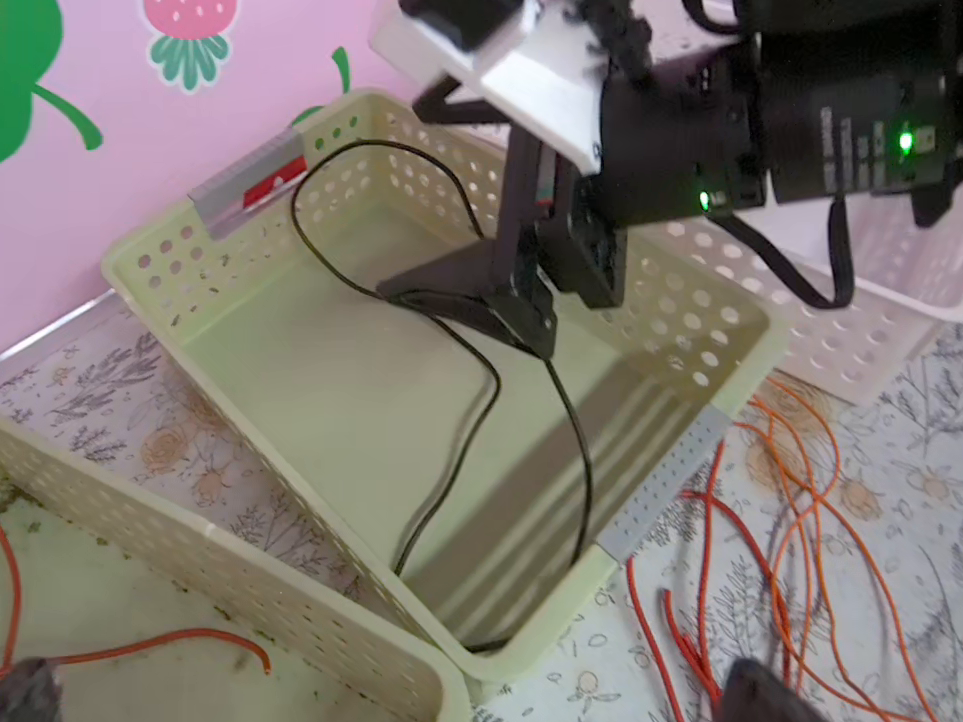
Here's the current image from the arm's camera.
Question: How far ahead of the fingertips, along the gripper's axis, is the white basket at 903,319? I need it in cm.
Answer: About 21.2 centimetres

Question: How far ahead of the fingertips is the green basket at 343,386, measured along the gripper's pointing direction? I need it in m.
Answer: About 0.277 metres

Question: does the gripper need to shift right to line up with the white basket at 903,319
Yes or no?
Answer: Yes

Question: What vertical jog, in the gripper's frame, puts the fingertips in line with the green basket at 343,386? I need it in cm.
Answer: 13.0 centimetres down

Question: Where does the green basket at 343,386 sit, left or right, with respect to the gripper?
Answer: Left

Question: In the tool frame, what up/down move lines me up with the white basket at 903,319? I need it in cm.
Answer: 5.6 centimetres down

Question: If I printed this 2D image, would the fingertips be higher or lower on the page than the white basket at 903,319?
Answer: Lower

